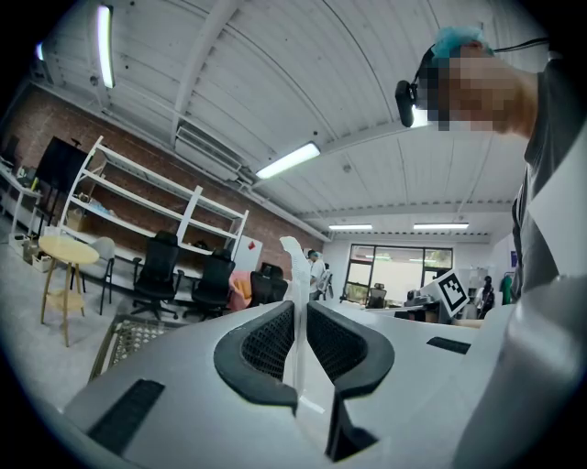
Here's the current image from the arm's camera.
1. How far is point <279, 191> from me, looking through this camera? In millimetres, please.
3104 mm
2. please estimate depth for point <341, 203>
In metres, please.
2.88 m
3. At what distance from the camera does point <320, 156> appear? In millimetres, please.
1559 mm
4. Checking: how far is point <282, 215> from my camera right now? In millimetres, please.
3534 mm
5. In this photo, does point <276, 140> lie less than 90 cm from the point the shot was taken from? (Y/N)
N
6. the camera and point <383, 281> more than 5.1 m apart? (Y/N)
N
